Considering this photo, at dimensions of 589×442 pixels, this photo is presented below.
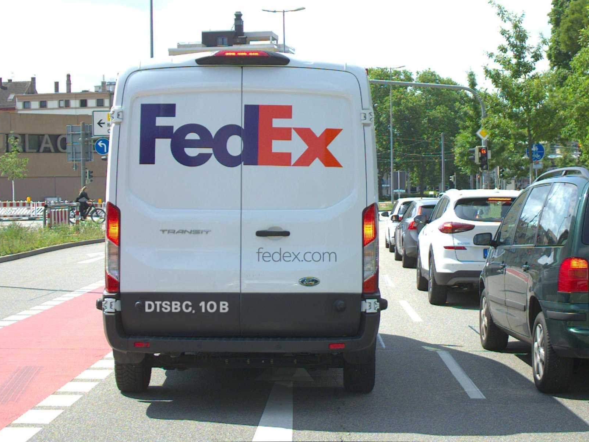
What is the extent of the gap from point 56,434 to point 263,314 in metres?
1.58

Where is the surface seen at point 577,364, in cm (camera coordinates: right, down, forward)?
(214, 108, 950)

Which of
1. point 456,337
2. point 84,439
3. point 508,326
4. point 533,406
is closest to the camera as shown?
point 84,439

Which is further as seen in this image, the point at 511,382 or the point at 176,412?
the point at 511,382

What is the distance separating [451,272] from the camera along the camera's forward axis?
1735cm

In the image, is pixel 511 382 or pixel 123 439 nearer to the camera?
pixel 123 439

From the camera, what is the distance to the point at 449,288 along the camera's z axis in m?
17.7

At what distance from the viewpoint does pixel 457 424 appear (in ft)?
28.4

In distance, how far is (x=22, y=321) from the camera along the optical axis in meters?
15.4

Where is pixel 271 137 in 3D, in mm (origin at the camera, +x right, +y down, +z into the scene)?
(-158, -574, 8738)

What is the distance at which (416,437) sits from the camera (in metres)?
8.15

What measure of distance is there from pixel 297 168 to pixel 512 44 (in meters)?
23.9

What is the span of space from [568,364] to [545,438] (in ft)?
4.57

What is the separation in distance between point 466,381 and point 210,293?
2980 millimetres

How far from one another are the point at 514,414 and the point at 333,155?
2.25 m

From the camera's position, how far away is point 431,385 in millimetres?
10445

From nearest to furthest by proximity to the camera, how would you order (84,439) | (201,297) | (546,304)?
(84,439) < (201,297) < (546,304)

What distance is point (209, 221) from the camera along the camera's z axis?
869 centimetres

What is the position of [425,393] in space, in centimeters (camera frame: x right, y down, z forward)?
(104, 136, 1003)

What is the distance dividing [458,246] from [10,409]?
918 centimetres

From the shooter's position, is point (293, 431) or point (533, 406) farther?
point (533, 406)

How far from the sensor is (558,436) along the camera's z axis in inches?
325

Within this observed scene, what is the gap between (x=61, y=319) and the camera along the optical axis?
15.7 meters
